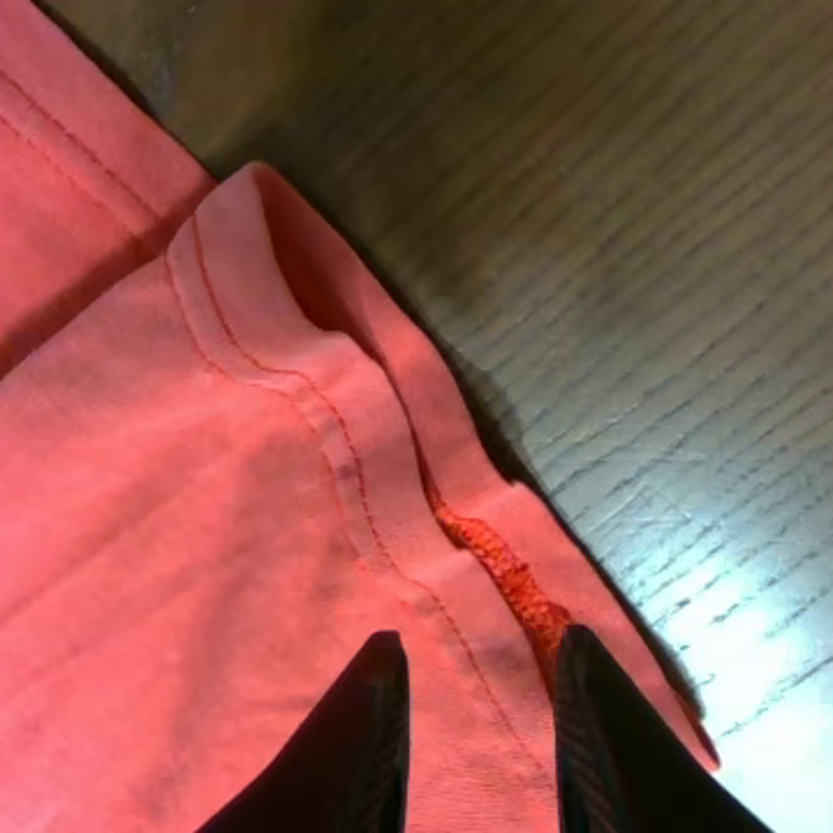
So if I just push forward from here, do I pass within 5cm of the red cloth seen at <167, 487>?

No

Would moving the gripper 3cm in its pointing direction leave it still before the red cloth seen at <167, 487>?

Yes

